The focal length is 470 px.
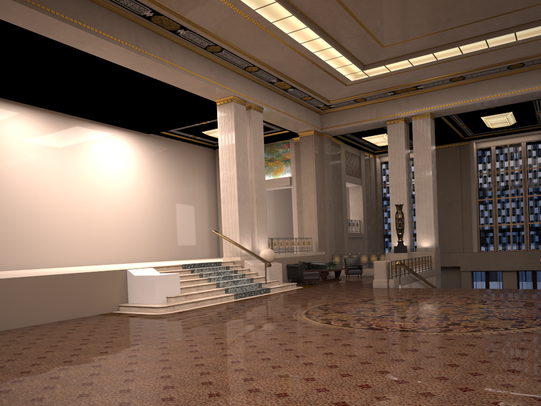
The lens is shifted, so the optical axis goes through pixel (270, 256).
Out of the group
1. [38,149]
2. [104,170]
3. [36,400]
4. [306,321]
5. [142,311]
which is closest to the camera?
[36,400]

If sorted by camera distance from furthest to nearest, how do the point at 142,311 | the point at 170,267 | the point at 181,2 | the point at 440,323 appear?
the point at 170,267, the point at 181,2, the point at 142,311, the point at 440,323

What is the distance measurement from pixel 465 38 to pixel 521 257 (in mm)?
12134

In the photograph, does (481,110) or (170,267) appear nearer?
(170,267)

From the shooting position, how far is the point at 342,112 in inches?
784

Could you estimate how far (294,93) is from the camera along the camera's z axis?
1784 cm

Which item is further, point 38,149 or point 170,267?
point 38,149

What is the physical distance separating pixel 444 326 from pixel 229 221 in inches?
375

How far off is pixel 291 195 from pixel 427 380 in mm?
25801

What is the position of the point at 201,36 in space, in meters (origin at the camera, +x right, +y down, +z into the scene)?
(-1.91, -6.05, 12.79)

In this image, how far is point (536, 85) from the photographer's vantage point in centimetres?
1607

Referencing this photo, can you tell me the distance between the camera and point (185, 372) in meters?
5.06

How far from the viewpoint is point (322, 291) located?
13806 millimetres

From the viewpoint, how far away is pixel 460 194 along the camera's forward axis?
78.6 feet

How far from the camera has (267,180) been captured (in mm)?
22190

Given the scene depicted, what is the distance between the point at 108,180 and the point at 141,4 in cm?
808

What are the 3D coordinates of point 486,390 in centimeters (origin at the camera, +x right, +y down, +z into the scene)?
(188, 117, 405)

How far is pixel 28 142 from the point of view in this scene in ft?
49.9

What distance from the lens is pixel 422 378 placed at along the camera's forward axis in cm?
450

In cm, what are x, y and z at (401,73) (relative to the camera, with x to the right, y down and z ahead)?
(463, -646, 1643)

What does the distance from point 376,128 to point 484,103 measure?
4.51m

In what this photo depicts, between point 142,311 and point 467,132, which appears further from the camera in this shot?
point 467,132

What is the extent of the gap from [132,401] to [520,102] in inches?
715
